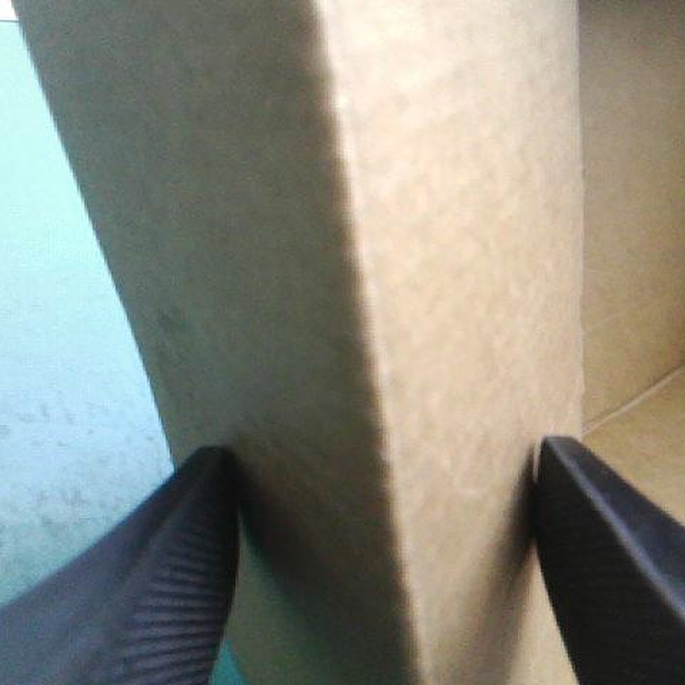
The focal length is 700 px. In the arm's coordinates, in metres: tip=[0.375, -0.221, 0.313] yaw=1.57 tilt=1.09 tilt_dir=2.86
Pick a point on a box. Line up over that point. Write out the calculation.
Box: pixel (401, 286)
Spot straight below the gripper: (390, 492)
Gap right in the picture ≈ -0.025 m
Gap up in the picture ≈ 0.000 m
Picture right, in the arm's axes = (cos(yaw), sin(yaw)) = (cos(1.57), sin(1.57)) = (0.001, 1.000)
Picture up, in the arm's axes = (-sin(yaw), cos(yaw)) = (-1.000, 0.001)
Move = gap right * picture right + gap up * picture up = -0.025 * (0.001, 1.000) + 0.000 * (-1.000, 0.001) = (0.000, -0.025) m
Target = tip + move = (0.375, -0.221) + (0.000, -0.025) = (0.375, -0.246) m
Length of the move = sqrt(0.000^2 + (-0.025)^2) = 0.025 m
Lined up before moving (within 0.02 m)? 0.025 >= 0.02, so no
